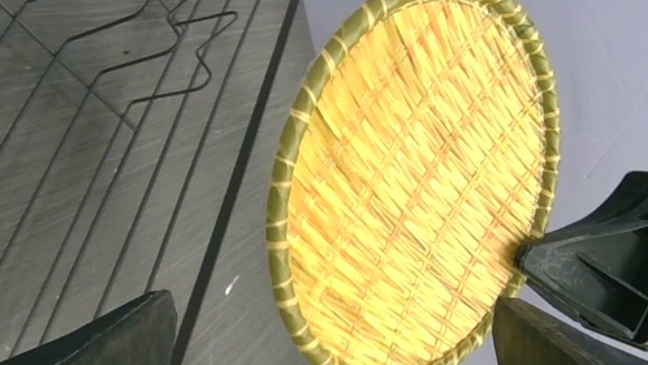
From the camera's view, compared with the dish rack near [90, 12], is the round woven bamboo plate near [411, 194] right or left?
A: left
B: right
B: right
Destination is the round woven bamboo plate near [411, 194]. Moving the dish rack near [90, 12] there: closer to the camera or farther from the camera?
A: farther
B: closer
B: closer
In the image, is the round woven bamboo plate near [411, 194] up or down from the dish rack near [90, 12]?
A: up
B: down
B: down
